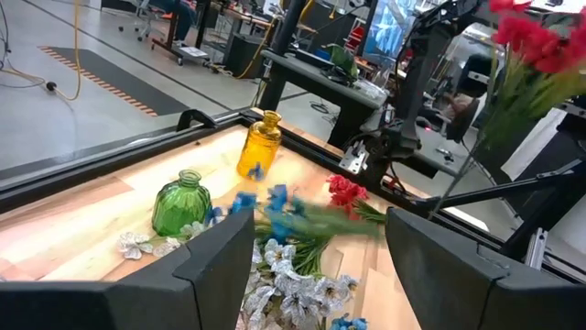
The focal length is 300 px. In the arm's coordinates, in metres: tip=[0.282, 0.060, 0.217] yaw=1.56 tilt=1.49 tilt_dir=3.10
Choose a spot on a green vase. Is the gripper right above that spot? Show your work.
Green vase: at (184, 201)
Going straight down, the gripper lands: below the picture
Offset right in the picture ≈ -0.089 m
Offset up in the picture ≈ 0.222 m
Picture right, in the arm's axes = (cos(yaw), sin(yaw)) = (cos(1.56), sin(1.56)) = (0.011, 1.000)
Picture up, in the arm's axes = (-sin(yaw), cos(yaw)) = (-1.000, 0.011)
Move = offset right * picture right + offset up * picture up = -0.089 * (0.011, 1.000) + 0.222 * (-1.000, 0.011) = (-0.223, -0.087) m
Target = tip + move = (0.282, 0.060) + (-0.223, -0.087) = (0.059, -0.027) m
Distance to move = sqrt((-0.223)^2 + (-0.087)^2) = 0.239 m
Lined up (within 0.02 m)? 0.239 >= 0.02, so no
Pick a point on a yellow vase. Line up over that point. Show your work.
Yellow vase: at (263, 138)
Going straight down, the gripper lands: below the picture
Offset right in the picture ≈ -0.023 m
Offset up in the picture ≈ 0.420 m
Picture right, in the arm's axes = (cos(yaw), sin(yaw)) = (cos(1.56), sin(1.56)) = (0.011, 1.000)
Picture up, in the arm's axes = (-sin(yaw), cos(yaw)) = (-1.000, 0.011)
Move = offset right * picture right + offset up * picture up = -0.023 * (0.011, 1.000) + 0.420 * (-1.000, 0.011) = (-0.420, -0.018) m
Target = tip + move = (0.282, 0.060) + (-0.420, -0.018) = (-0.138, 0.042) m
Distance to move = sqrt((-0.420)^2 + (-0.018)^2) = 0.420 m
Lined up already (within 0.02 m)? 0.420 >= 0.02, so no
